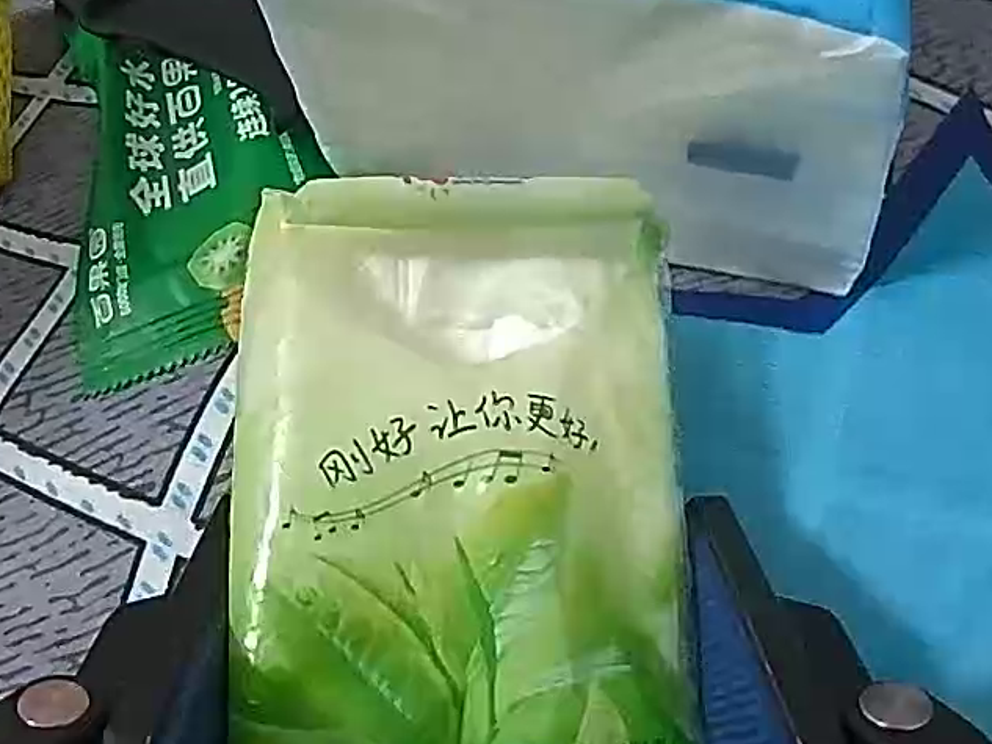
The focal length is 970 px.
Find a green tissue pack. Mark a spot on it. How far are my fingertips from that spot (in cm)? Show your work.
Where the fingertips would meet: pixel (483, 540), depth ~ 12.9 cm
Green tissue pack: pixel (458, 581), depth ~ 9.4 cm
Forward = object depth - fingertip depth = 9.4 - 12.9 = -3.5 cm
Right of the fingertips ~ -0.3 cm
Down from the fingertips ~ -0.5 cm
Total distance = sqrt(forward**2 + right**2 + down**2) = sqrt((-3.5)**2 + (-0.3)**2 + (-0.5)**2) = 3.5 cm
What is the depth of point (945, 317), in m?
0.14
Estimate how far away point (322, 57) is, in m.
0.14
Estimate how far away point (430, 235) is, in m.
0.11
